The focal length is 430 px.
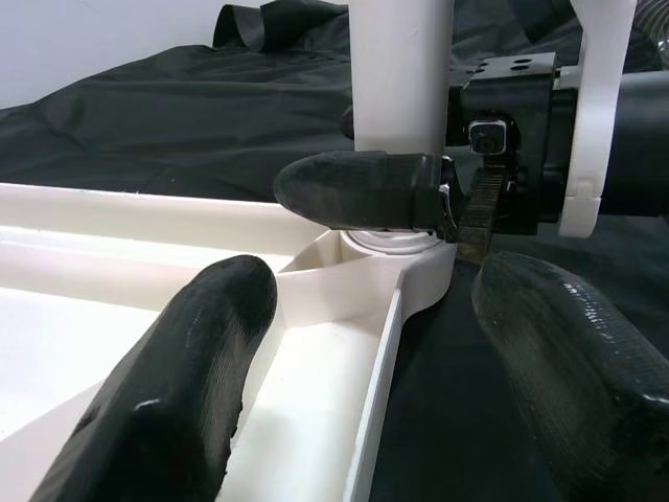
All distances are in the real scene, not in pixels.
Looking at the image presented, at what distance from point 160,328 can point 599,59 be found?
12.2cm

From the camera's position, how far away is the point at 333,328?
0.18 m

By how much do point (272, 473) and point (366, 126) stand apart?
12.0 cm

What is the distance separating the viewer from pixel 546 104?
121 mm

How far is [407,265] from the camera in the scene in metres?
0.17

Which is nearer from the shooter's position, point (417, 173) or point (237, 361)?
point (237, 361)

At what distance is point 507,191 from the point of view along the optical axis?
0.453ft

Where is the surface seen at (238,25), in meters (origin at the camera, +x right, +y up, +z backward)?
(-0.163, 0.362, -0.683)

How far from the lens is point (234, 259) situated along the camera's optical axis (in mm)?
96

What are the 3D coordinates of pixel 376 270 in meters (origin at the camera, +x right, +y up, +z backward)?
(0.015, -0.008, -0.174)

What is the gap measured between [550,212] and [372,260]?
0.219ft

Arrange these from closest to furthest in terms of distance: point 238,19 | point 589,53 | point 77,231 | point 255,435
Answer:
point 589,53 → point 255,435 → point 77,231 → point 238,19

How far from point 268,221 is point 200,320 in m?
0.15

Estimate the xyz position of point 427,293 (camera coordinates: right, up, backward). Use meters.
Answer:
(0.038, -0.018, -0.184)

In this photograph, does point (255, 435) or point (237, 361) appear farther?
point (255, 435)

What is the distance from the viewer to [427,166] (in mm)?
126

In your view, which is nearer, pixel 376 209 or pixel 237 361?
pixel 237 361

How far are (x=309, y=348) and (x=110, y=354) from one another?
0.304ft

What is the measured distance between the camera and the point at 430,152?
0.464 feet

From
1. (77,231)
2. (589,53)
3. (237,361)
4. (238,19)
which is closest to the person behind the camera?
(237,361)

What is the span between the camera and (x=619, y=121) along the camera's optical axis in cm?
11.7

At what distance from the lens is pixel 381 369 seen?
13.6 cm

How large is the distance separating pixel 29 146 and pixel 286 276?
1.288 feet
